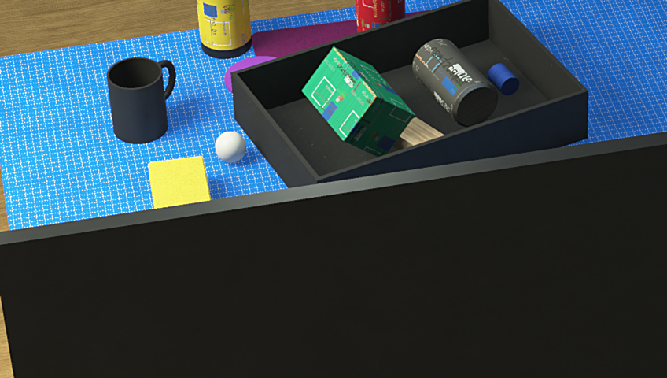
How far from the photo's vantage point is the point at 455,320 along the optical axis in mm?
2632

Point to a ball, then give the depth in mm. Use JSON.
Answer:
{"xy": [230, 146], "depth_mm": 3265}

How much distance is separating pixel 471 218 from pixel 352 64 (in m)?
0.761

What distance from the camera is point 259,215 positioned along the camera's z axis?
2.504 m

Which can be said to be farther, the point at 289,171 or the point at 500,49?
the point at 500,49

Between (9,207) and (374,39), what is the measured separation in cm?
53.1

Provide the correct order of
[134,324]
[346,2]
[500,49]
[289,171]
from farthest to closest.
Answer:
[346,2]
[500,49]
[289,171]
[134,324]

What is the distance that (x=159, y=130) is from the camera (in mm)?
3333

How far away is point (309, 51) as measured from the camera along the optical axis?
3.349m

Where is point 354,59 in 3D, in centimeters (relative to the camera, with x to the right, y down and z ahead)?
(2.7, -16.6, 331.3)

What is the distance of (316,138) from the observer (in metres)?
3.317

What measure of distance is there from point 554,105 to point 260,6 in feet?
5.230

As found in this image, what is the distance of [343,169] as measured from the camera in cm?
314.5

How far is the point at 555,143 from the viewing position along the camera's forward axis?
3.276m

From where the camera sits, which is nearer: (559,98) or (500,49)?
(559,98)

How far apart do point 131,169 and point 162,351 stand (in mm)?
734

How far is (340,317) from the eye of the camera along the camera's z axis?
102.43 inches

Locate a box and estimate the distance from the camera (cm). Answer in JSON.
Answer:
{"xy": [358, 102], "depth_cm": 323.2}

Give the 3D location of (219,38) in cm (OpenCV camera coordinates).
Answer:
(-15.3, -20.2, 345.3)
